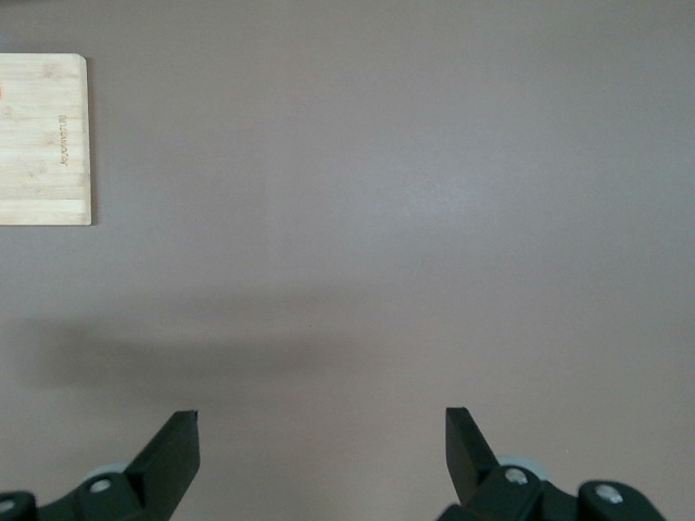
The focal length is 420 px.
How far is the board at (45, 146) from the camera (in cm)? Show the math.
Real span ~ 23.8 cm
Opposite edges: (45, 54), (45, 224)
Apparent span = 224 - 54 = 170 px
Depth = focal length * real span / apparent span = 420 * 23.8 / 170 = 58.8 cm
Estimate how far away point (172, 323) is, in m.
0.621
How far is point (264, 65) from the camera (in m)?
0.594
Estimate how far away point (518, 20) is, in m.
0.583
